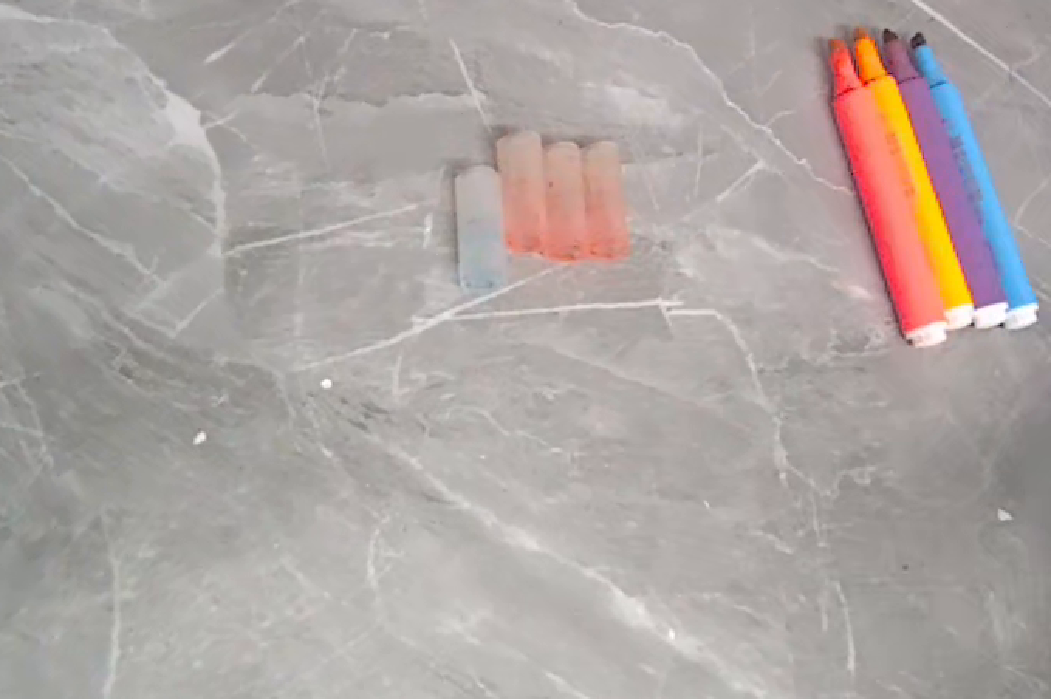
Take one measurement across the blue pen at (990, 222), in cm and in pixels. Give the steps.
Physical size ≈ 11.7 cm
Edge pixels: (929, 48), (1026, 325)
Apparent size = √((1026 − 929)² + (325 − 48)²) = 293 px
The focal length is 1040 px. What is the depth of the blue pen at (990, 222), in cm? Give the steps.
Depth = focal length × physical size / apparent size = 1040 × 11.7 / 293 = 41.5 cm
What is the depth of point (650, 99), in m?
0.394
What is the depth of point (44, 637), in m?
0.264
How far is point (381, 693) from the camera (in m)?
0.287
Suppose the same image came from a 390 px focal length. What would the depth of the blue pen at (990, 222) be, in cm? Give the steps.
Depth = focal length × physical size / apparent size = 390 × 11.7 / 293 = 15.6 cm
